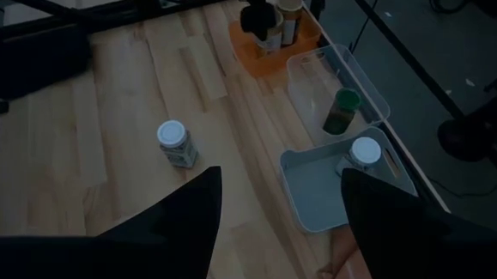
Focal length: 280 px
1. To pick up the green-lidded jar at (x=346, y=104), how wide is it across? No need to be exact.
4 cm
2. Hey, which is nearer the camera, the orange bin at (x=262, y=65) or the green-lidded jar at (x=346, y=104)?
the green-lidded jar
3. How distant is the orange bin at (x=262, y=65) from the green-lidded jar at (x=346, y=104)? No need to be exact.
23 cm
